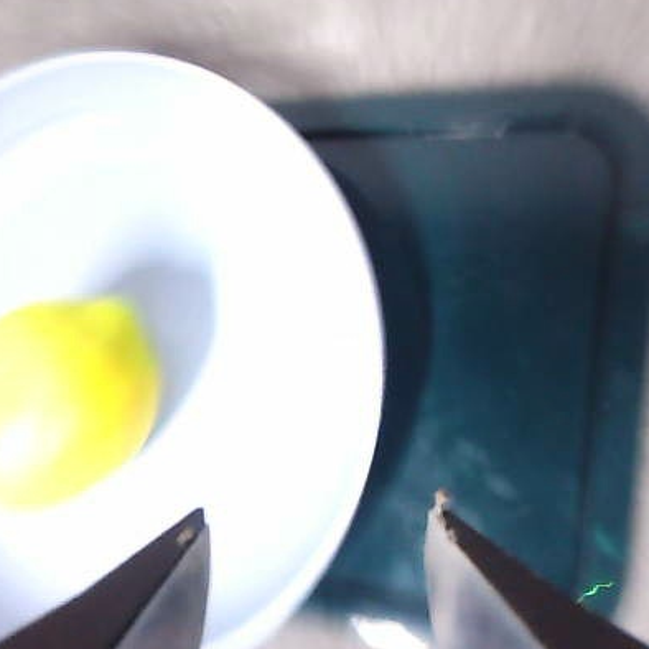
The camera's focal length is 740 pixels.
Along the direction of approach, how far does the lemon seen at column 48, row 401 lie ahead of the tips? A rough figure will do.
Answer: around 79 mm
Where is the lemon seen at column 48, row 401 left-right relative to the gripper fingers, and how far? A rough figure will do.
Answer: left: 73 mm
